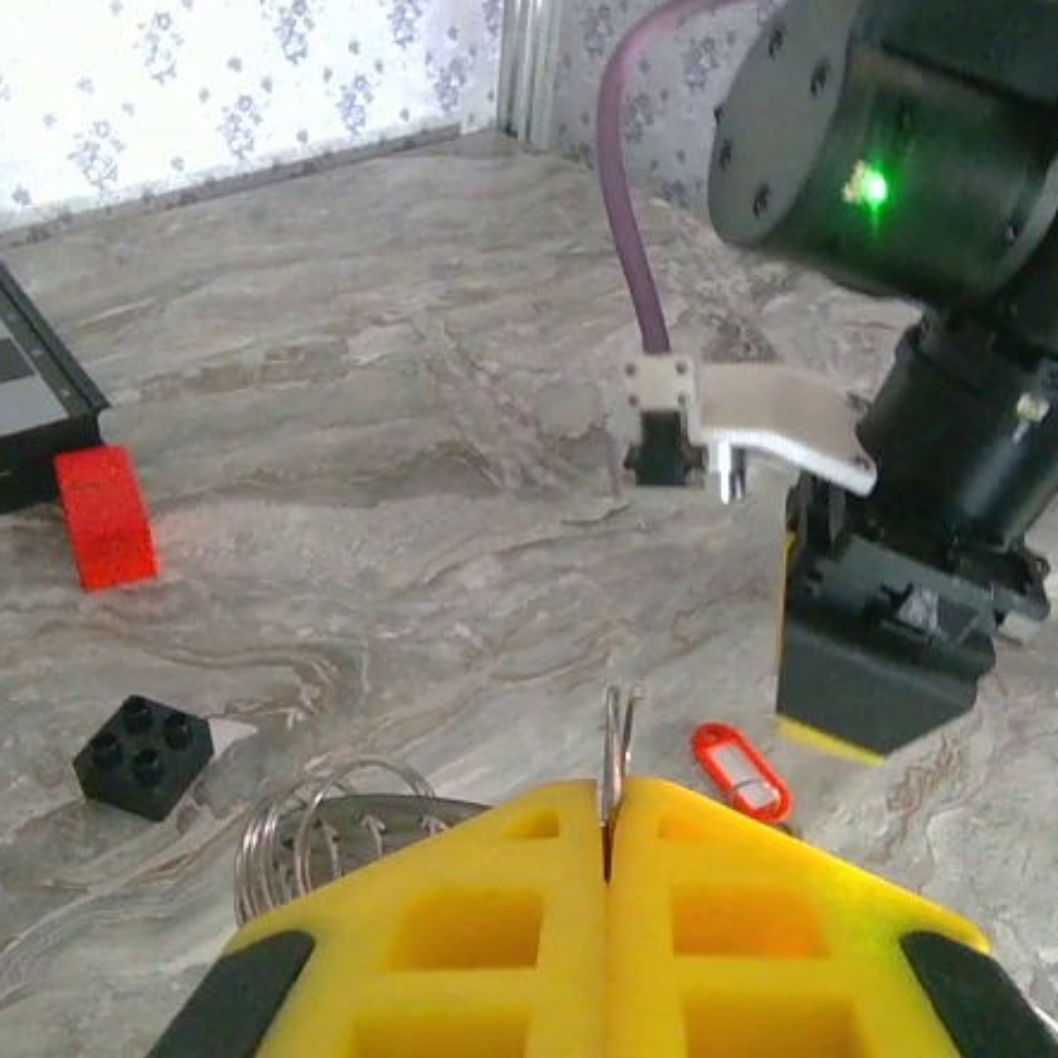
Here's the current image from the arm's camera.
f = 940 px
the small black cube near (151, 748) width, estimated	34 millimeters
